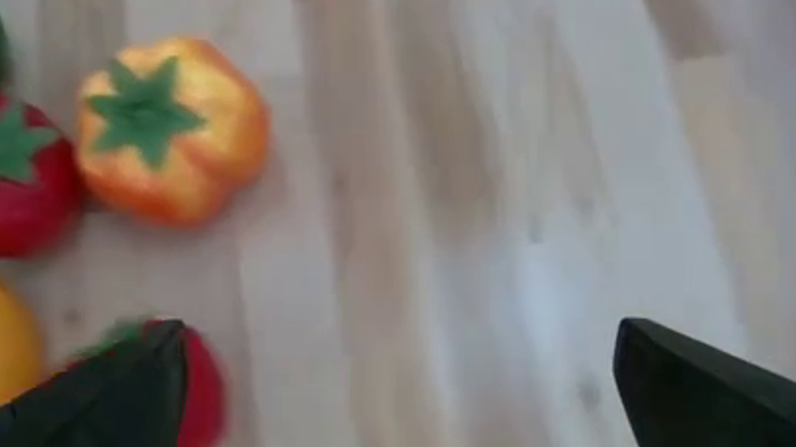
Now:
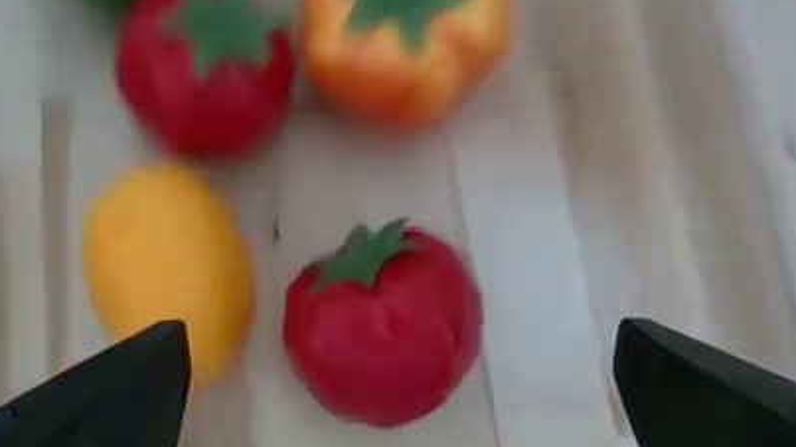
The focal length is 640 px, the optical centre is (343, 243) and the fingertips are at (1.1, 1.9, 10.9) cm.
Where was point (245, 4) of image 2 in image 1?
[15, 126]
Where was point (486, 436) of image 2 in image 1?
out of view
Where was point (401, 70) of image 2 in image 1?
[148, 184]
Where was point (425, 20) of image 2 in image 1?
[166, 141]
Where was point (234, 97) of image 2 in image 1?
[6, 208]
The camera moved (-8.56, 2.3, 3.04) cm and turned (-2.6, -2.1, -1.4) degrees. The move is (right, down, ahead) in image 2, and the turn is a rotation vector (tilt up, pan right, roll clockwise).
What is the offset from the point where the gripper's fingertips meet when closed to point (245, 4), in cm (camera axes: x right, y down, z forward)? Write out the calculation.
In image 1: (15, 126)
Lens distortion: small
Corrected for the turn = (15, 126) rotated by (2.6, 2.1, 1.4) degrees = (44, 90)
Disparity in x = 44 − 245 = -201 px
Pixels from centre = 44 − 343 = -299 px
Depth = (focal length × move right − pixels from centre × move ahead) ÷ disparity = (640 × (-8.56) − (-299) × 3.04) ÷ (-201) = (-5478.4 − (-908.96)) ÷ (-201) = -4569.44 ÷ (-201) = 22.7 cm
Right of the camera = (x − centre x) × depth ÷ focal length = (245 − 343) × 22.7 ÷ 640 = -3.5 cm
Down from the camera = (y − centre y) × depth ÷ focal length = (4 − 243) × 22.7 ÷ 640 = -8.5 cm
From the fingertips = (right, down, depth) − fingertips = (-3.5, -8.5, 22.7) − (1.1, 1.9, 10.9) = (-4.6, -10.4, 11.8) cm
Is that point where the fingertips would close? no
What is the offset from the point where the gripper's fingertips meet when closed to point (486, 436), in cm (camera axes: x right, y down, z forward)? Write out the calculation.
In image 1: out of view, so can't triangulate
Depth ≈ 24.3 cm
Right of the camera = (x − centre x) × depth ÷ focal length = (486 − 343) × 24.3 ÷ 640 = 5.4 cm
Down from the camera = (y − centre y) × depth ÷ focal length = (436 − 243) × 24.3 ÷ 640 = 7.3 cm
From the fingertips = (right, down, depth) − fingertips = (5.4, 7.3, 24.3) − (1.1, 1.9, 10.9) = (4.3, 5.4, 13.4) cm
Is that point where the fingertips would close? no
